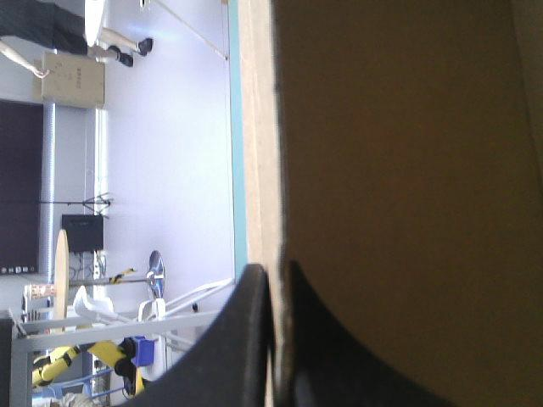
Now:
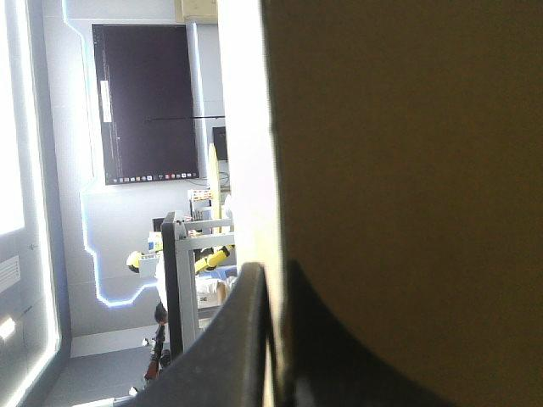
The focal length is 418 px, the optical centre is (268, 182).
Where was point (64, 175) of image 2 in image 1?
out of view
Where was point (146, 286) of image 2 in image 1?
out of view
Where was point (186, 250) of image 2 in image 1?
[24, 353]
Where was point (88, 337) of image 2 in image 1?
out of view
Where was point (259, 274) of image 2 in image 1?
on the gripper
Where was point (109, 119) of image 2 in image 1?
out of view
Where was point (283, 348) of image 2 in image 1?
on the gripper
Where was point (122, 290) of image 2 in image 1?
out of view
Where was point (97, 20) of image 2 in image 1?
out of view
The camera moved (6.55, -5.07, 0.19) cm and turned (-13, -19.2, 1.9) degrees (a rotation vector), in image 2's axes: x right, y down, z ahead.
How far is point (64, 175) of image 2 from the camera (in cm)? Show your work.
Same point in image 1: out of view, so can't triangulate
Depth ≈ 482.1 cm
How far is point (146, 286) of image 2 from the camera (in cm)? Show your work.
Same point in image 1: out of view, so can't triangulate
Depth ≈ 515.2 cm
